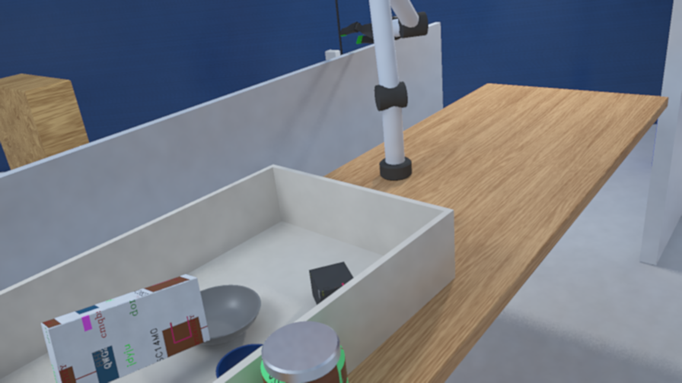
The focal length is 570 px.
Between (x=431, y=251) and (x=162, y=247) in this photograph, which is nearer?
(x=431, y=251)

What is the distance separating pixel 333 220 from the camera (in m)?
1.03

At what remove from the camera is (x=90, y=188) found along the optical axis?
108.4 cm

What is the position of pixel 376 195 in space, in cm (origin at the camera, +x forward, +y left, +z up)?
(93.6, -5.8, -0.7)

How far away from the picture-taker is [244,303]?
864 millimetres

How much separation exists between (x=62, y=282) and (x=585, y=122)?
1.27 metres

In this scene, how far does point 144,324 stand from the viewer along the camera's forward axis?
69.6 centimetres

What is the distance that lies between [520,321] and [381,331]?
130.7cm

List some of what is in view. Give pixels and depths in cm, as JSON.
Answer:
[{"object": "bowl", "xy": [229, 311], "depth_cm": 86.6}, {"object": "box", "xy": [126, 332], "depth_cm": 68.2}]

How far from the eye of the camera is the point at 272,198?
3.638ft

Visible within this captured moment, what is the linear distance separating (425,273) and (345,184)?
233mm

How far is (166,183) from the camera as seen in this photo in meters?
1.22

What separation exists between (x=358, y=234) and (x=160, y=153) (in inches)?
18.78

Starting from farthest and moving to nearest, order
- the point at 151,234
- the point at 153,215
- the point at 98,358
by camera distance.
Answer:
1. the point at 153,215
2. the point at 151,234
3. the point at 98,358

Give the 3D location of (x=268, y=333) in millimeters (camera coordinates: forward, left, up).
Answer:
(817, 104, -204)

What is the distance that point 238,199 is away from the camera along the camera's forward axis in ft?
3.42

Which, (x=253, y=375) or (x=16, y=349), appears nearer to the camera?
(x=253, y=375)

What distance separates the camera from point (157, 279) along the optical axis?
3.104 feet
